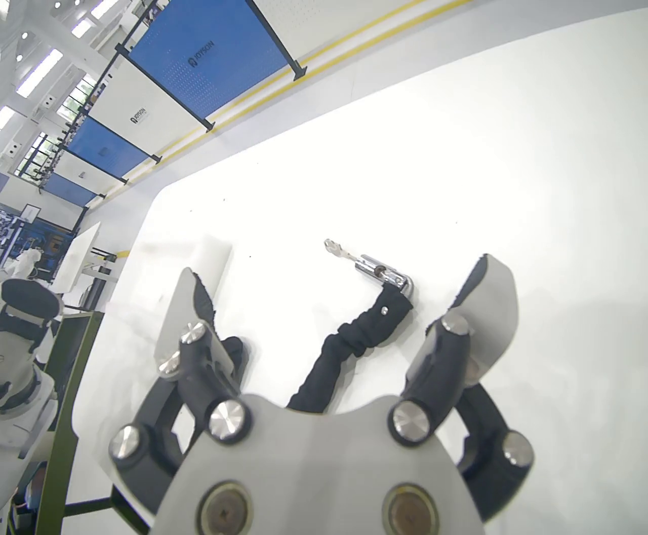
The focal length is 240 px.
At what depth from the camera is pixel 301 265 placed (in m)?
0.289

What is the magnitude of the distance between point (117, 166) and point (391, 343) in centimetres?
520.8

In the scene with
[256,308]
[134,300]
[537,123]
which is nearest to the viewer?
[537,123]

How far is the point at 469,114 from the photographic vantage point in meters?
0.245

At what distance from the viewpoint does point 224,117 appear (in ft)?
9.386

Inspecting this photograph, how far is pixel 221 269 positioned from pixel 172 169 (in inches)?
139.75

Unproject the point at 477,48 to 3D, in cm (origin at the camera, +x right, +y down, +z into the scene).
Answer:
(85.4, -116.1, 125.6)

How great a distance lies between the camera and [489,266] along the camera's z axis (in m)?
0.092

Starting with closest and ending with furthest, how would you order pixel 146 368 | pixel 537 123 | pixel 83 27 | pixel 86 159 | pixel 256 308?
pixel 537 123
pixel 256 308
pixel 146 368
pixel 83 27
pixel 86 159

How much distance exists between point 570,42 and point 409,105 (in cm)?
16.8

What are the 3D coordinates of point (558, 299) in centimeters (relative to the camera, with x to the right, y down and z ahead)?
(15.9, 2.8, 15.6)

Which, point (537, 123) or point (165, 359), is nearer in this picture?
point (165, 359)

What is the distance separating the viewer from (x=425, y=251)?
21.8 cm

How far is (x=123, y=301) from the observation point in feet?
1.593

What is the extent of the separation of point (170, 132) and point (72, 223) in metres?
3.015

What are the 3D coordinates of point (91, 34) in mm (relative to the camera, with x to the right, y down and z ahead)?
(-2945, -2831, 2640)

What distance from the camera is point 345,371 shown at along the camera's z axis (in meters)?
0.216

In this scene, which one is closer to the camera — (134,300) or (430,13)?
(134,300)

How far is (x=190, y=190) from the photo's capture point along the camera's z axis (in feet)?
1.800

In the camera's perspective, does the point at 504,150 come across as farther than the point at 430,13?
No

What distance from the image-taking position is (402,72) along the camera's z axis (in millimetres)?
1494

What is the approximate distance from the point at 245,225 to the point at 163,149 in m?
4.170

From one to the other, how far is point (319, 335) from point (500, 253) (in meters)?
0.173
